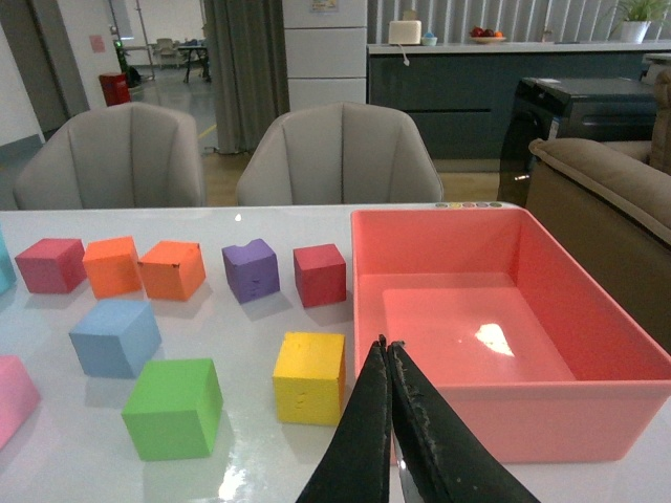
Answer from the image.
- Edge to edge, how wide is the yellow cube located at (311, 378)? In cm, please. Return JSON.
- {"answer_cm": 6.3}
- What distance is the red bin located at (587, 420) from the camera at? In cm, please. Return JSON.
- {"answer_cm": 32.2}
- Calculate the distance from the red bin located at (587, 420) to the yellow cube located at (311, 378). In cm, please. Return JSON.
- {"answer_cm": 22.2}
